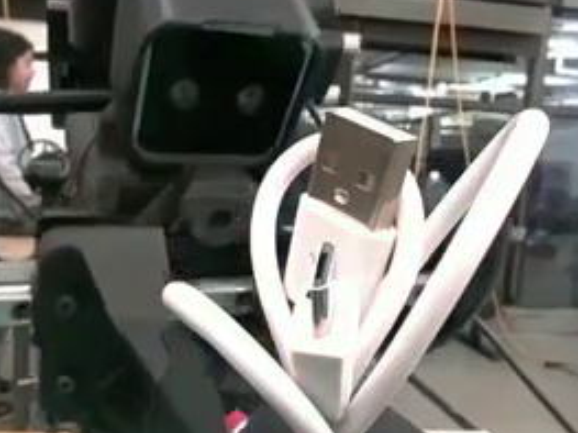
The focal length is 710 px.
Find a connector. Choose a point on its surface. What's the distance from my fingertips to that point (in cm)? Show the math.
Where the fingertips would meet: at (334, 427), depth ≈ 10.9 cm
Connector: at (365, 148), depth ≈ 10.0 cm
Ahead = object depth - fingertip depth = 10.0 - 10.9 = -0.9 cm
Right of the fingertips ≈ 0.3 cm
Down from the fingertips ≈ -4.1 cm
Total distance = sqrt(ahead^2 + right^2 + down^2) = sqrt((-0.9)^2 + 0.3^2 + (-4.1)^2) = 4.2 cm
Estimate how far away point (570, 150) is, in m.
4.747
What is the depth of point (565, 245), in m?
4.865
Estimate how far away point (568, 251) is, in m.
4.876
